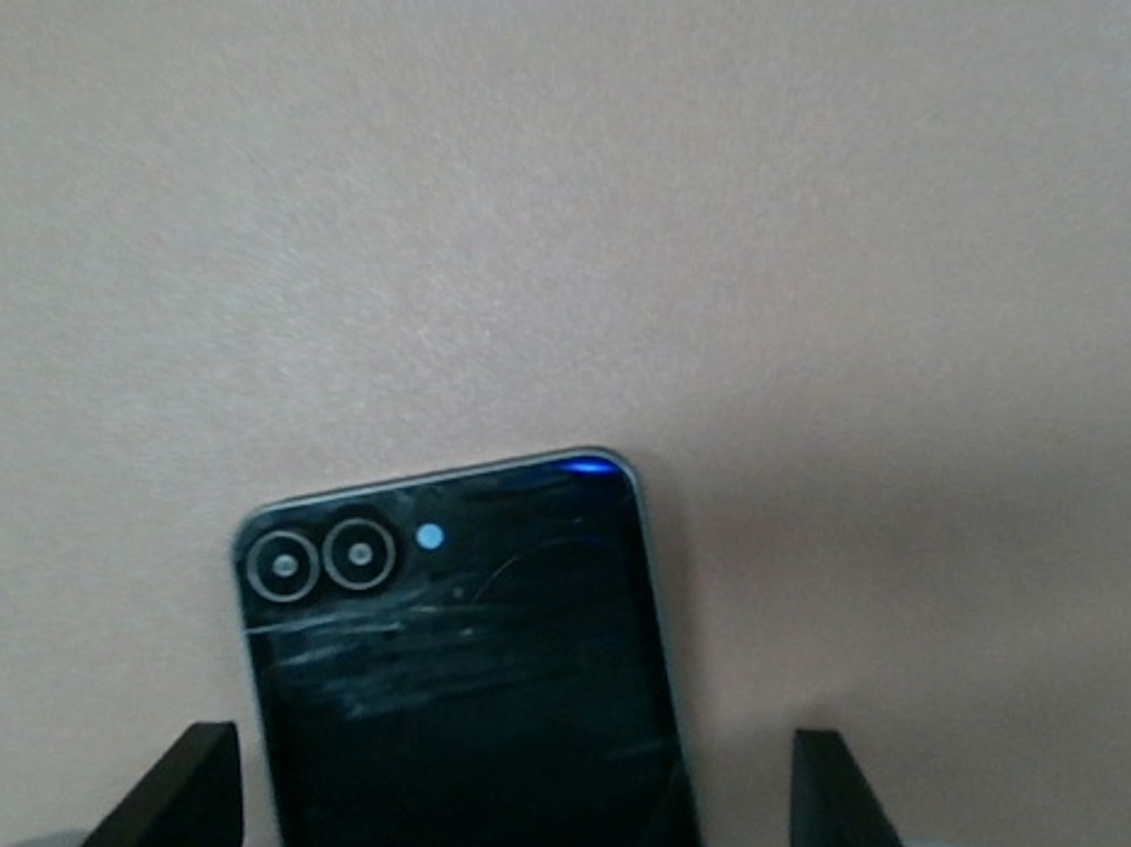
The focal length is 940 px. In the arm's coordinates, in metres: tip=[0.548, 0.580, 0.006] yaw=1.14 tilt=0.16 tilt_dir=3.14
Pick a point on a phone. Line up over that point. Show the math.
Phone: at (469, 712)
Where the gripper would land: (524, 753)
Offset right in the picture ≈ -0.009 m
Offset up in the picture ≈ 0.008 m
Picture right, in the arm's axes = (cos(yaw), sin(yaw)) = (cos(1.14), sin(1.14)) = (0.418, 0.909)
Picture up, in the arm's axes = (-sin(yaw), cos(yaw)) = (-0.909, 0.418)
Move = offset right · picture right + offset up · picture up = -0.009 · (0.418, 0.909) + 0.008 · (-0.909, 0.418) = (-0.011, -0.005) m
New position = tip + move = (0.548, 0.580) + (-0.011, -0.005) = (0.537, 0.575) m
Distance to move = √((-0.011)² + (-0.005)²) = 0.012 m
Already lined up (within 0.02 m)? 0.012 < 0.02, so yes
